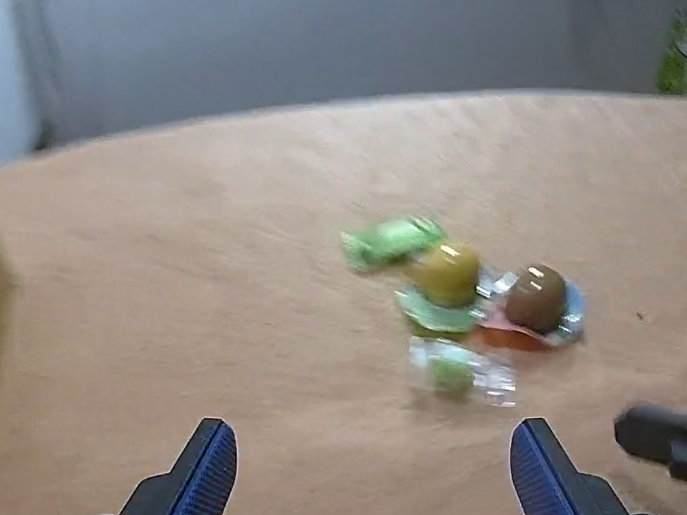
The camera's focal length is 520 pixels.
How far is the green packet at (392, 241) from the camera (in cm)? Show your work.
Actual size ~ 4.9 cm
Edge pixels: (345, 254), (442, 228)
Apparent size = sqrt((442 - 345)**2 + (254 - 228)**2) = 100 px
Distance from the camera = focal length * actual size / apparent size = 520 * 4.9 / 100 = 25.5 cm
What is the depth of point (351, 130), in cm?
31.7
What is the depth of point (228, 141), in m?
0.31
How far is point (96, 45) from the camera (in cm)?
60.0
